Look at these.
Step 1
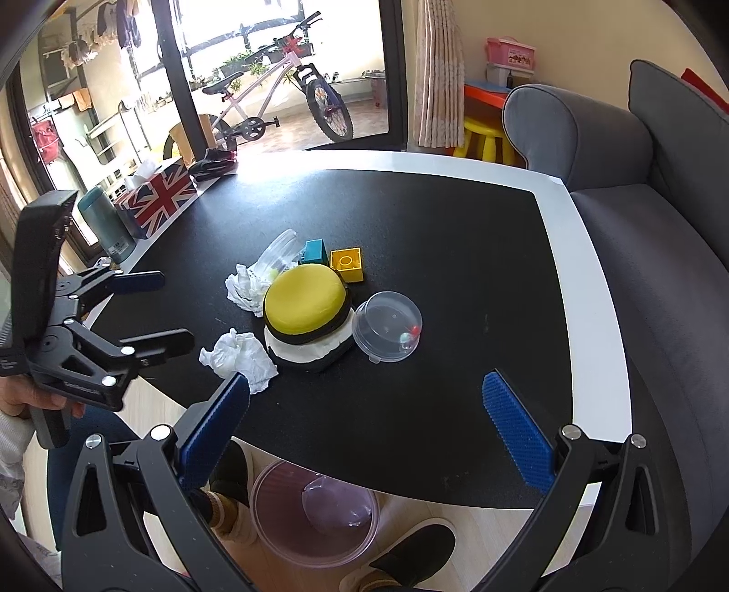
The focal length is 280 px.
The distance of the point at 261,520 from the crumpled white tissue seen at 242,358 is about 34.6 centimetres.
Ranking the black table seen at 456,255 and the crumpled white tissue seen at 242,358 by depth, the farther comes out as the black table.
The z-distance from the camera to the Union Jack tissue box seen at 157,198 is 42.4 centimetres.
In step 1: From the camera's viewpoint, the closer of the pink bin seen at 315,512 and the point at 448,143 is the pink bin seen at 315,512.
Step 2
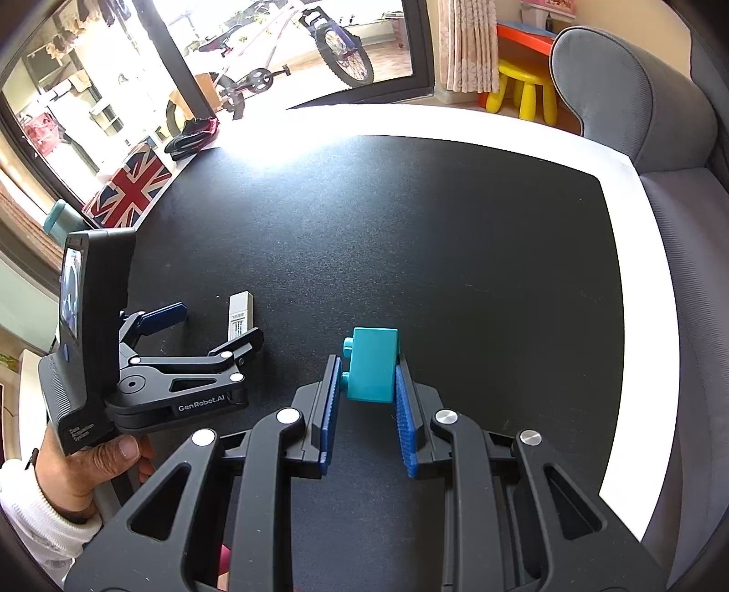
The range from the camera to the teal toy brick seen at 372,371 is 11.1 centimetres.
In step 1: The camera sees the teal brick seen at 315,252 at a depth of 28.5 centimetres.
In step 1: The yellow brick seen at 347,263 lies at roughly 29.2 centimetres from the camera.
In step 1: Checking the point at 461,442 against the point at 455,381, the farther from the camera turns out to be the point at 455,381.
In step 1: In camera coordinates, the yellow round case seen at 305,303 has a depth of 22.4 centimetres.
